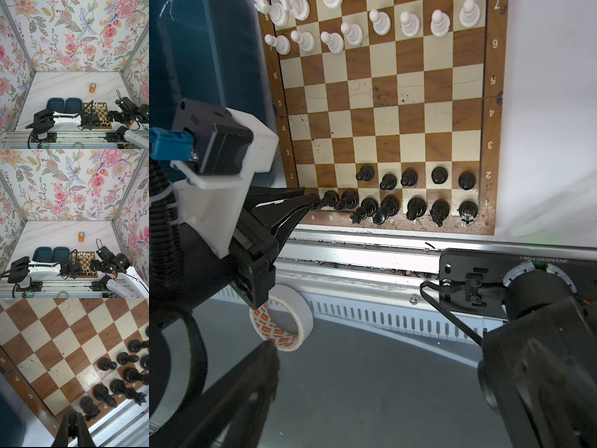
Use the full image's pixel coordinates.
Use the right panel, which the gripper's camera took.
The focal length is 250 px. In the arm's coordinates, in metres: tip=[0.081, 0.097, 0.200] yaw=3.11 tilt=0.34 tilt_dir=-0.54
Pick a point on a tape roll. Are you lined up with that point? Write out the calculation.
Tape roll: at (281, 322)
Spot straight below the gripper: (445, 217)
Error right in the image ≈ -0.250 m
Error up in the image ≈ -0.197 m
Image right, in the arm's axes = (cos(yaw), sin(yaw)) = (cos(3.11), sin(3.11)) = (-1.000, 0.032)
Image up, in the arm's axes = (-sin(yaw), cos(yaw)) = (-0.032, -1.000)
Move = error right × image right + error up × image up = -0.250 × (-1.000, 0.032) + (-0.197) × (-0.032, -1.000) = (0.256, 0.189) m
Goal = tip + move = (0.081, 0.097) + (0.256, 0.189) = (0.337, 0.286) m
Distance to move = √(0.256² + 0.189²) = 0.318 m
Lined up (within 0.02 m)? 0.318 ≥ 0.02, so no
